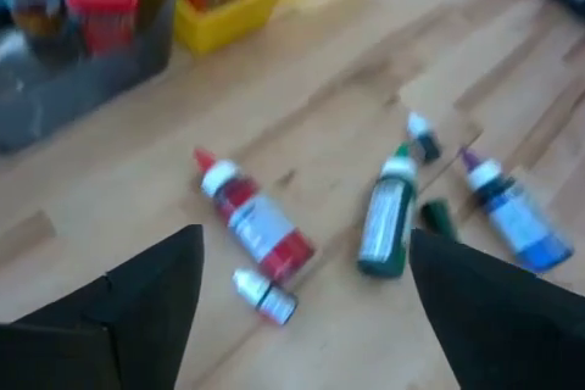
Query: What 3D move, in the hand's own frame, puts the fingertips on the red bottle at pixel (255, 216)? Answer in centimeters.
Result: In the end effector's own frame, reaching the red bottle at pixel (255, 216) takes a move of 2.3 centimeters left, 6.6 centimeters down and 15.3 centimeters forward.
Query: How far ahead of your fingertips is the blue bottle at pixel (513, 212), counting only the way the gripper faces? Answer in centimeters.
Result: I'd say 19.4 centimeters.
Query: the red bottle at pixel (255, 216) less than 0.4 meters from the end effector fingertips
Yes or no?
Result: Yes
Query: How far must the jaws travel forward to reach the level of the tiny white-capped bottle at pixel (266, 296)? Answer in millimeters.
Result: Something like 126 millimeters.
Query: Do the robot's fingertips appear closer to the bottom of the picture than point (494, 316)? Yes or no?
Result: No.
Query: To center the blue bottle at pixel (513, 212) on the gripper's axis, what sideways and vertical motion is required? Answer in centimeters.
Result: To center the blue bottle at pixel (513, 212) on the tool axis, the gripper moves 18.6 centimeters right and 8.3 centimeters down.
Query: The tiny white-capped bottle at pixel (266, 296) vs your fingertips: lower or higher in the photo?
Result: The tiny white-capped bottle at pixel (266, 296) is lower in the photo.
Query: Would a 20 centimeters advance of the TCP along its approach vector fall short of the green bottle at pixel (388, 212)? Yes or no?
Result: No
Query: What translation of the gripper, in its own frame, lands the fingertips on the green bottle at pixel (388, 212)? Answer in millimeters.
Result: The gripper should go 75 millimeters right, 72 millimeters down and 171 millimeters forward.
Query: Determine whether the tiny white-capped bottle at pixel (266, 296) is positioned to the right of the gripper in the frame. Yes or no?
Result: No
